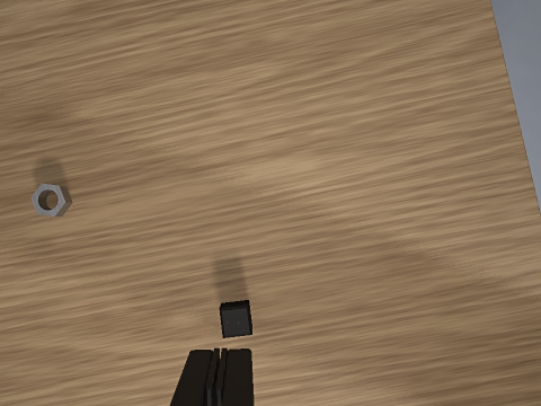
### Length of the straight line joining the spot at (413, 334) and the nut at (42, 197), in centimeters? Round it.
About 24 cm, straight-line.

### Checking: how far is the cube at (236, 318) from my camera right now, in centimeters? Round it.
Looks like 24 cm.

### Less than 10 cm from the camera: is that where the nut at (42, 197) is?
No.

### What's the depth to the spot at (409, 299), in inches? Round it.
Its depth is about 10 in.

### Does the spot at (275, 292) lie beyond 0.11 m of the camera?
Yes.

